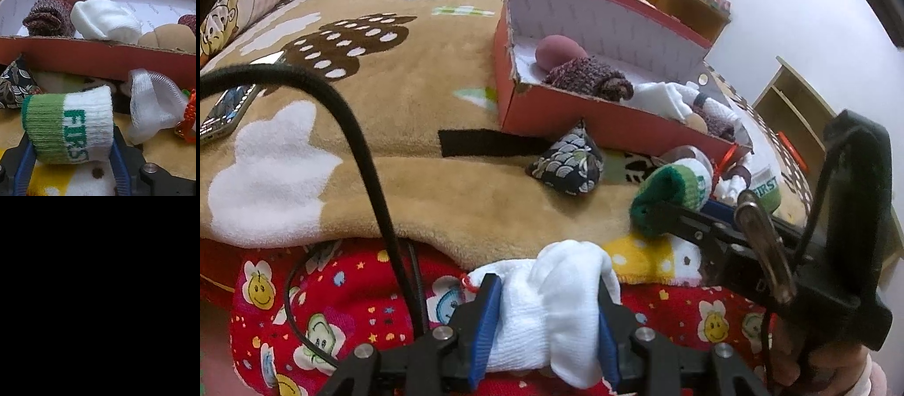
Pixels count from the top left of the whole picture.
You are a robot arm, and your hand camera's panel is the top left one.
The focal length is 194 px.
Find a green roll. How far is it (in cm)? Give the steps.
Pixel: (70, 127)
Opposite edges: (24, 132), (113, 123)
Size in the image = sqrt((113 - 24)^2 + (132 - 123)^2) = 89 px
Real size: about 4.8 cm
Depth = focal length * real size / size in the image = 194 * 4.8 / 89 = 10.5 cm
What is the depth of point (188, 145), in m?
0.115
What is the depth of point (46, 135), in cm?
10.0
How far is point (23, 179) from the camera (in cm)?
7.8
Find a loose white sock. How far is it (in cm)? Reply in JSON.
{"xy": [152, 107], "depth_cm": 11.0}
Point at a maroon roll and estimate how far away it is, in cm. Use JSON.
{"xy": [47, 20], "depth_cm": 14.2}
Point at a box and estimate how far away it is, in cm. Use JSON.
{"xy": [105, 56], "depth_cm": 13.3}
